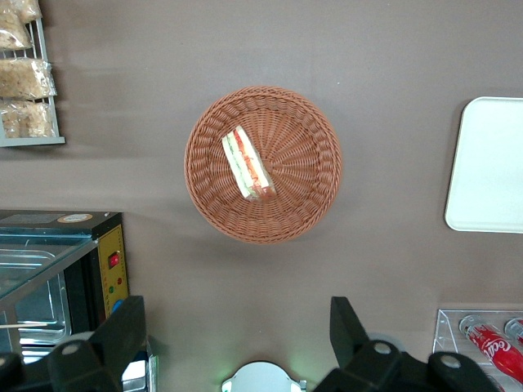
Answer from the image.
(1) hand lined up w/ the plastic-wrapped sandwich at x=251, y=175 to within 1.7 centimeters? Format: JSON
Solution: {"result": false}
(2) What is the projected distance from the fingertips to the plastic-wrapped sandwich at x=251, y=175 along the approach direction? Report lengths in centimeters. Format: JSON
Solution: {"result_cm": 37.5}
